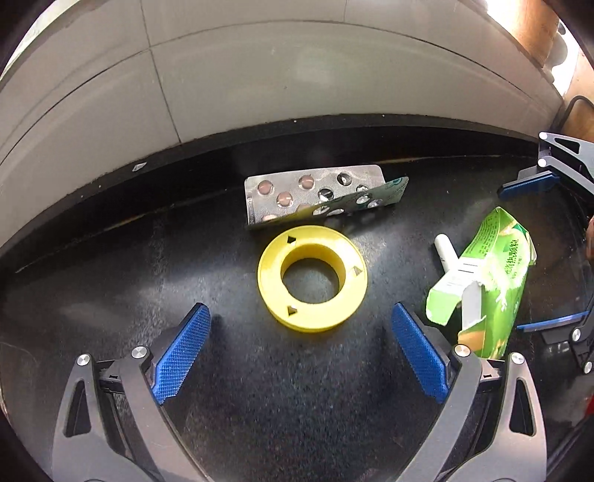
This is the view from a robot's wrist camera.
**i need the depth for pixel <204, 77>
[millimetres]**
99 millimetres

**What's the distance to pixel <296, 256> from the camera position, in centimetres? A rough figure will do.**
13 centimetres

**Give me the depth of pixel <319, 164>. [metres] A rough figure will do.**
0.17 metres

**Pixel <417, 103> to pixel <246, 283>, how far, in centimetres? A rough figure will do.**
20 centimetres

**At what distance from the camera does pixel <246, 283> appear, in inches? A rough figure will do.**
5 inches

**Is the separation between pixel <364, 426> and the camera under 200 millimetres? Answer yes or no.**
Yes

